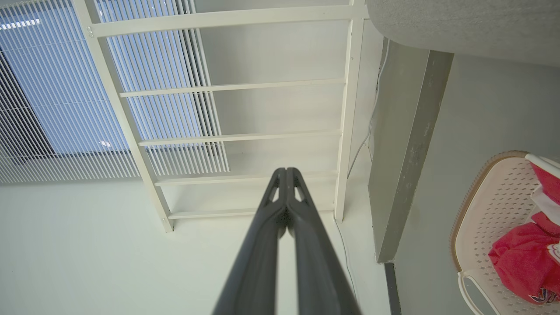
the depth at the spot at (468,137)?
It's 54cm away.
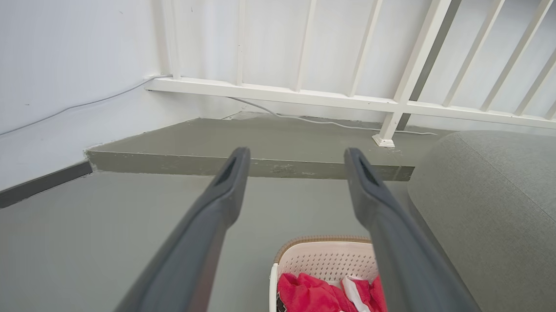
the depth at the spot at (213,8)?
It's 75cm away.
